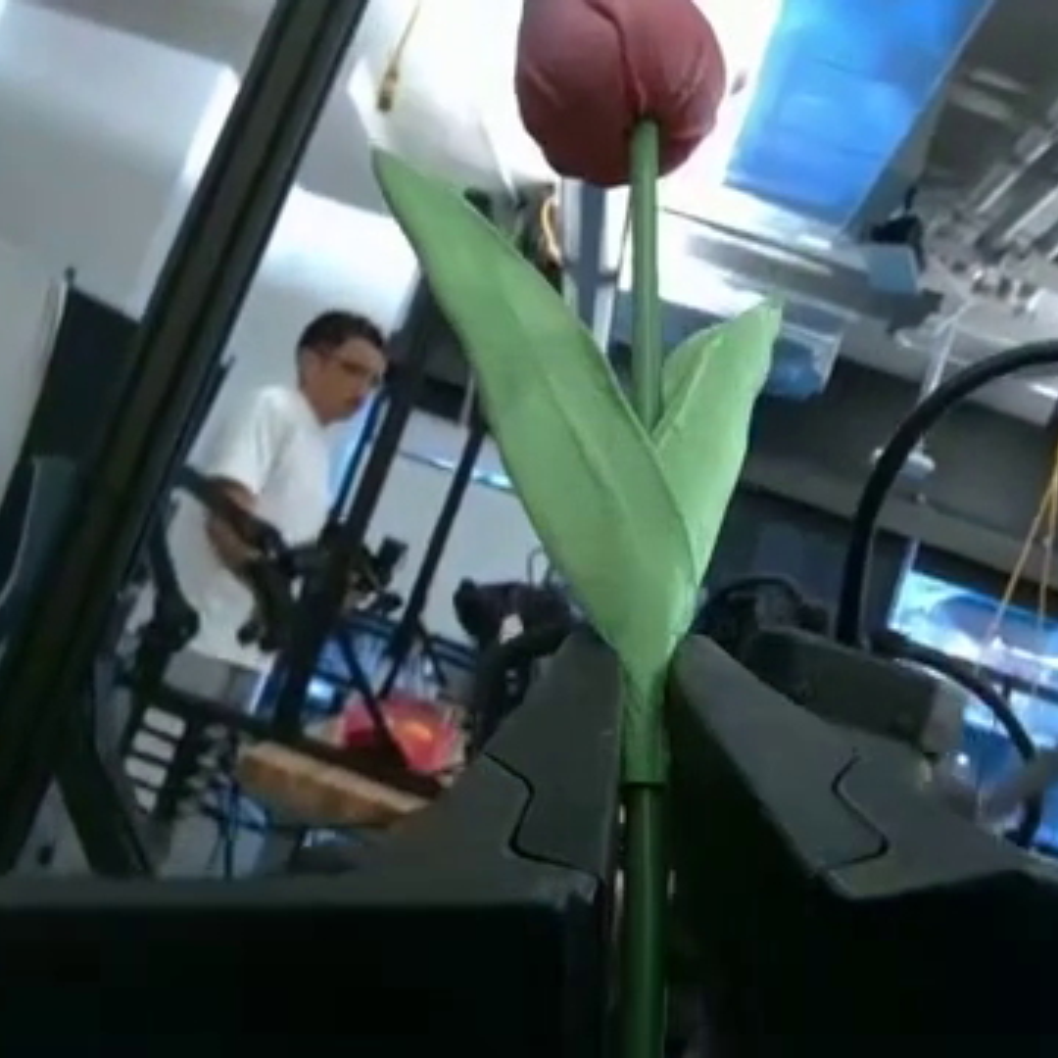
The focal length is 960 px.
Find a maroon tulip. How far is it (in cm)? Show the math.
Location: (618, 83)
Opposite edges: (518, 94), (724, 94)
Span in pixels = 724 − 518 = 206 px
True span ≈ 2.9 cm
Distance = focal length × true span / span in pixels = 960 × 2.9 / 206 = 13.5 cm
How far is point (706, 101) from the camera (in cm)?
13.4
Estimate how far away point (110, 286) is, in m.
3.351
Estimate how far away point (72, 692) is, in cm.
48.1
